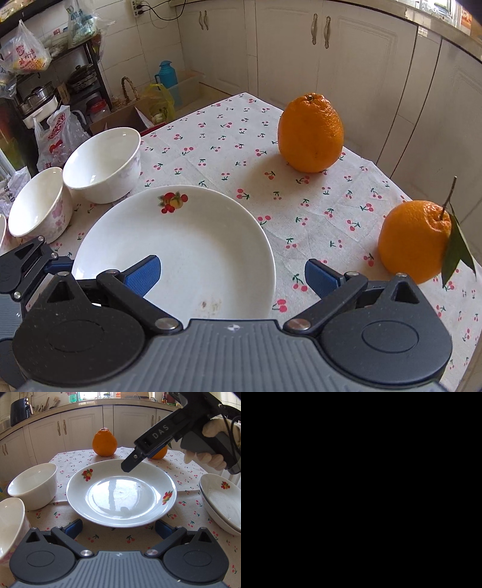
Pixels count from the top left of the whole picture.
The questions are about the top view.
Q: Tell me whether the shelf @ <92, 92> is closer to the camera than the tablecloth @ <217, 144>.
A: Nope.
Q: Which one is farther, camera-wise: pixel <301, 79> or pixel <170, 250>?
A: Pixel <301, 79>.
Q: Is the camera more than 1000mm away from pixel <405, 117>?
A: Nope.
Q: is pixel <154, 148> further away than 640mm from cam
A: Nope.
